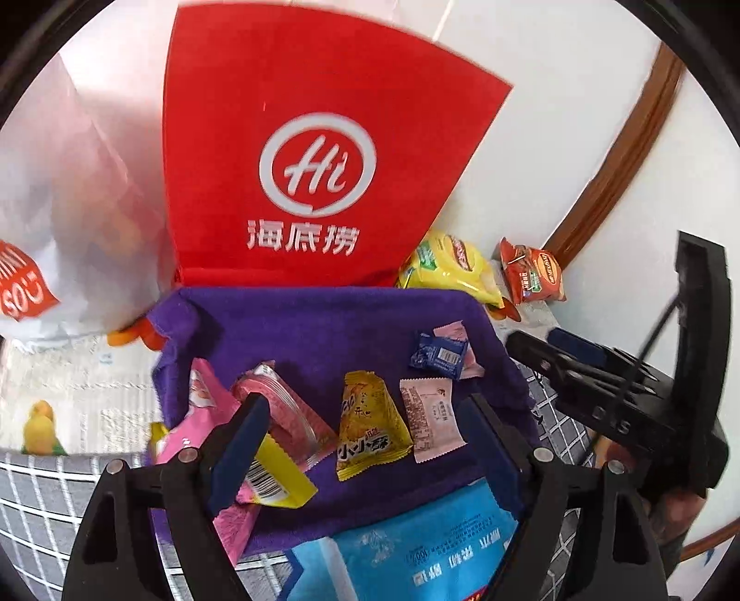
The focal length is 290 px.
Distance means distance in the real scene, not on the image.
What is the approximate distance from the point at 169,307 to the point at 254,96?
17.7 centimetres

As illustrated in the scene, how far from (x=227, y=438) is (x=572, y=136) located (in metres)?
0.594

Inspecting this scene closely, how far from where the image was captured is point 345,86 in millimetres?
130

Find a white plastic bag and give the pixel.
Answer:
(70, 208)

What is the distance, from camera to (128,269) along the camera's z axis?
17.7 centimetres

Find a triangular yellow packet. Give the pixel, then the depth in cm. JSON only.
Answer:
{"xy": [368, 428], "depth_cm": 19.9}

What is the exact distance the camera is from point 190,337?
7.71 inches

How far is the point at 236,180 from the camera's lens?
16.9 cm

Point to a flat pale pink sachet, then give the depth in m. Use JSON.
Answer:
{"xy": [433, 419], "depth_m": 0.243}

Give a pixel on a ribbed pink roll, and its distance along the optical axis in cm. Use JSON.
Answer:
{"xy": [287, 407], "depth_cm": 17.9}

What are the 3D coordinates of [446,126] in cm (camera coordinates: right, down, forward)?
(5.8, -14.0, 16.4)

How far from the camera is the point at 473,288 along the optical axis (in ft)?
1.207

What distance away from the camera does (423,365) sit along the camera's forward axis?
0.920ft

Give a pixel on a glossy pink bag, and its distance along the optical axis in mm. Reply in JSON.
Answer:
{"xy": [204, 416], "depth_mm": 119}

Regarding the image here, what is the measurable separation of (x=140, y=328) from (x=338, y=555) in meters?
0.261

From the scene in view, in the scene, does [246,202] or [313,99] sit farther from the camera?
[246,202]

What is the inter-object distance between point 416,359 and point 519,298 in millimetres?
278

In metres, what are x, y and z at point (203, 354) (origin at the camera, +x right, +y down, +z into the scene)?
(-0.141, 0.029, 0.217)

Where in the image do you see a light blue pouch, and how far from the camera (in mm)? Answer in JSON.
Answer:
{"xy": [416, 550], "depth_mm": 135}

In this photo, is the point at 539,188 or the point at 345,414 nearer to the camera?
the point at 345,414

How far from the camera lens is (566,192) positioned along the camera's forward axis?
0.431 metres

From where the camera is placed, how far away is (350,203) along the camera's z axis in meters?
0.212

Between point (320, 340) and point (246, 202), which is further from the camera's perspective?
point (320, 340)
